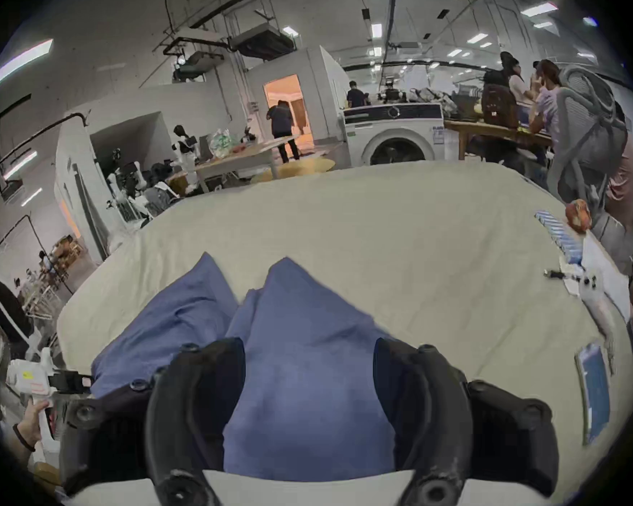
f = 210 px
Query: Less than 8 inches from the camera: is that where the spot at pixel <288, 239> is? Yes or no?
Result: no
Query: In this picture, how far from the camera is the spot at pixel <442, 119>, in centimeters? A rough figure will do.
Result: 83 centimeters
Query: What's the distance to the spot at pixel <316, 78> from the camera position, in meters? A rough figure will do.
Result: 4.22 meters
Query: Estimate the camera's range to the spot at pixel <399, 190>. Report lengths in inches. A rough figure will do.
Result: 23 inches
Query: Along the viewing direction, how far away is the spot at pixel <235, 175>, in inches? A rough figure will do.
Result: 153 inches
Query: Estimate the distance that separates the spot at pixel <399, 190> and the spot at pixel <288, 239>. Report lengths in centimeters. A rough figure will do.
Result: 37 centimeters
